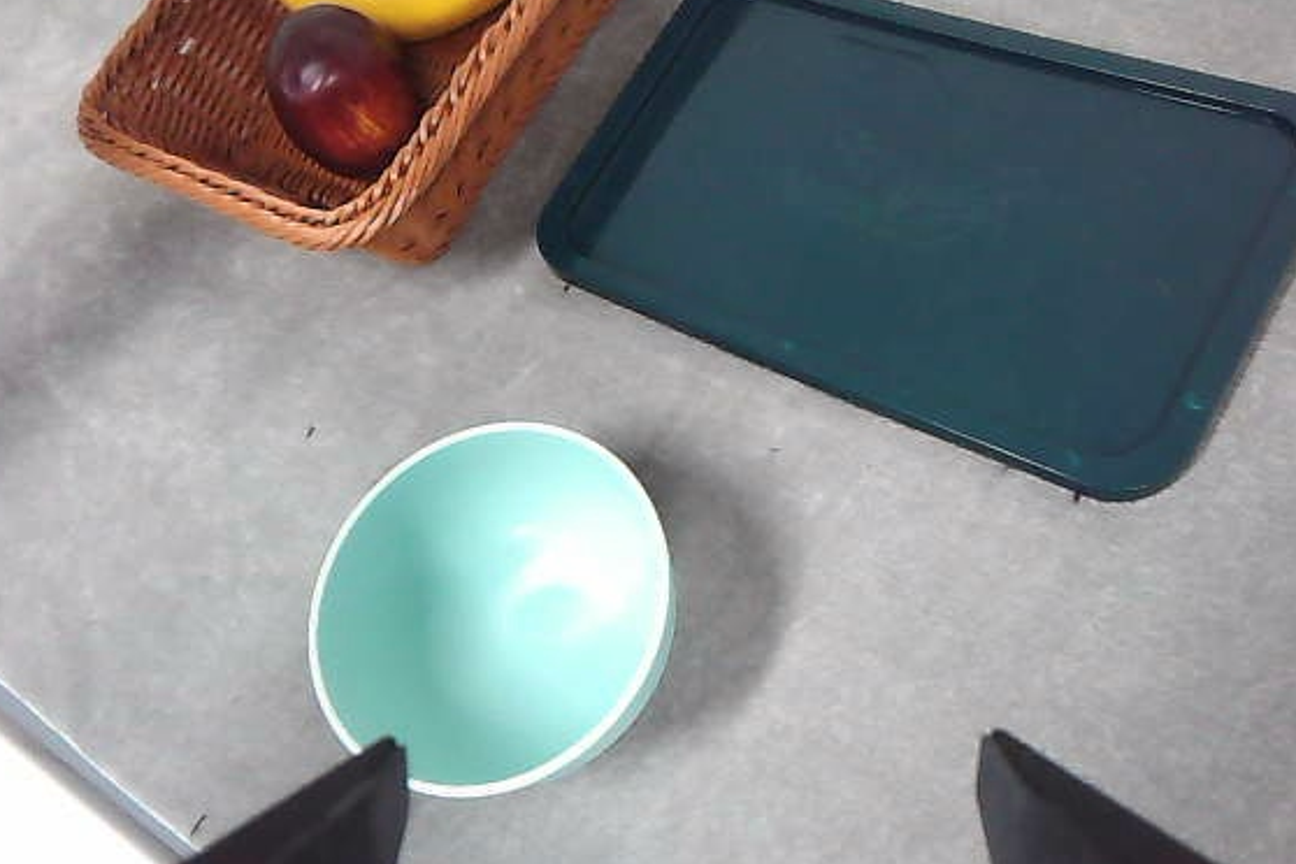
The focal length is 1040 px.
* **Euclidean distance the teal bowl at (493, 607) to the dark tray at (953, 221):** 8.7 inches
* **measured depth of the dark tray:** 15.3 inches
